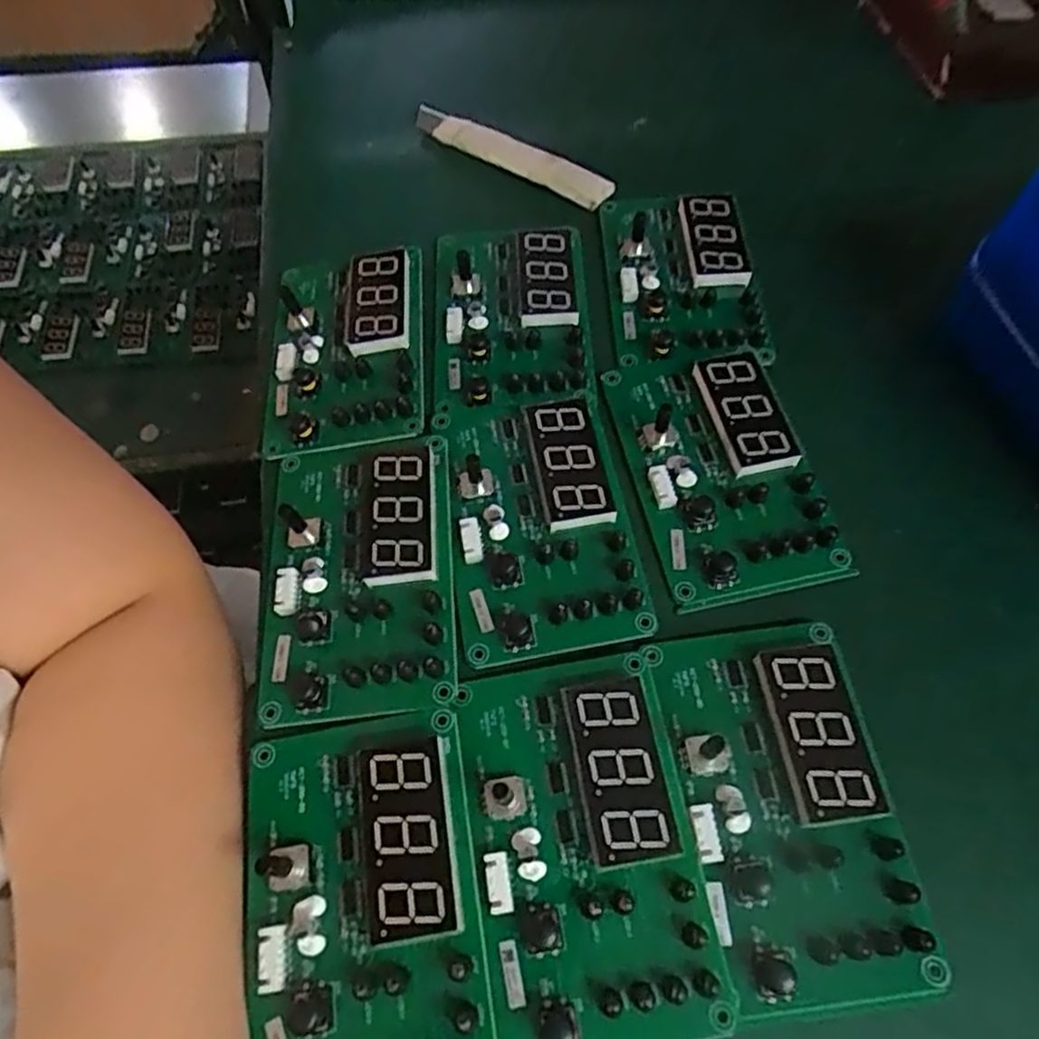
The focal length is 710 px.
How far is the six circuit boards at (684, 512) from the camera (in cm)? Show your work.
Edge pixels: (617, 199), (699, 632)
Actual size ≈ 19.9 cm
Apparent size = √((699 − 617)² + (632 − 199)²) = 441 px
Distance = focal length × actual size ÷ apparent size = 710 × 19.9 ÷ 441 = 32.0 cm
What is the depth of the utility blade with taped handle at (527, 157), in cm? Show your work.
Edge pixels: (417, 111), (608, 198)
Actual size ≈ 12.4 cm
Apparent size = √((608 − 417)² + (198 − 111)²) = 210 px
Distance = focal length × actual size ÷ apparent size = 710 × 12.4 ÷ 210 = 41.9 cm
